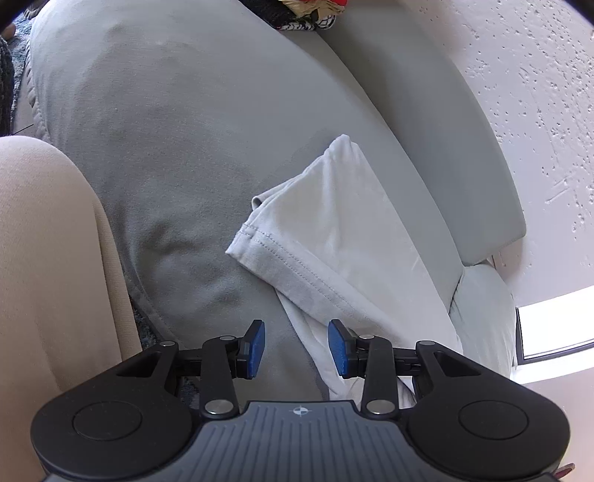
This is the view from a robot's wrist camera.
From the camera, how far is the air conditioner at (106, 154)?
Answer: There isn't an air conditioner in this view.
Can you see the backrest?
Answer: Yes.
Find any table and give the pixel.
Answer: I can't find the table in this picture.
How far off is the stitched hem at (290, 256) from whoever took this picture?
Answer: 0.186m.
